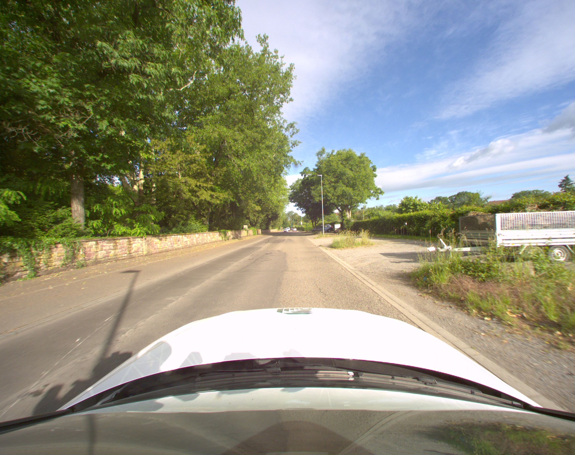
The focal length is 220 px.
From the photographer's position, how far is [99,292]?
5.32m

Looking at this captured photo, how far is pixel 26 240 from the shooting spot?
23.7ft

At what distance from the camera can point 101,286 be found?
5817 mm

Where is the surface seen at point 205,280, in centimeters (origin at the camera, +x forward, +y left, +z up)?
(643, 256, -159)

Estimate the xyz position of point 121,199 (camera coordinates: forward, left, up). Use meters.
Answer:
(12.12, 9.61, 1.50)

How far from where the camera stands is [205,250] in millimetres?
15279

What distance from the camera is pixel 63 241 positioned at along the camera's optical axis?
27.3ft

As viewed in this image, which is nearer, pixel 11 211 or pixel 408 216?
pixel 11 211

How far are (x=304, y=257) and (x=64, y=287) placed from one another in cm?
837

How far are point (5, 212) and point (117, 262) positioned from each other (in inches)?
196

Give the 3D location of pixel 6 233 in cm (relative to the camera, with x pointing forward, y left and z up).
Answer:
(842, 1114, -28)

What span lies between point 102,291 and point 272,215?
6029 centimetres

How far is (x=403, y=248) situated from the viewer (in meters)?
11.3

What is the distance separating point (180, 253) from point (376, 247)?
12.3m

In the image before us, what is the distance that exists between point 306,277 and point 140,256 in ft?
36.2

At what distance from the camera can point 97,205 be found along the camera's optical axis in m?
11.1

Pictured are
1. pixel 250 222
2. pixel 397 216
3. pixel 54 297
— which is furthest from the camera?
pixel 250 222

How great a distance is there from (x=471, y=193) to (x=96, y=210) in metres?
24.6

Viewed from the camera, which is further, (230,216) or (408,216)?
(230,216)

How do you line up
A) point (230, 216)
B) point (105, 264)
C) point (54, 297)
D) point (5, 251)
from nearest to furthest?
1. point (54, 297)
2. point (5, 251)
3. point (105, 264)
4. point (230, 216)

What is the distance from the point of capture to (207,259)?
415 inches

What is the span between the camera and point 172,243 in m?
16.0

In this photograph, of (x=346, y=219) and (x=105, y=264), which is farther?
(x=346, y=219)
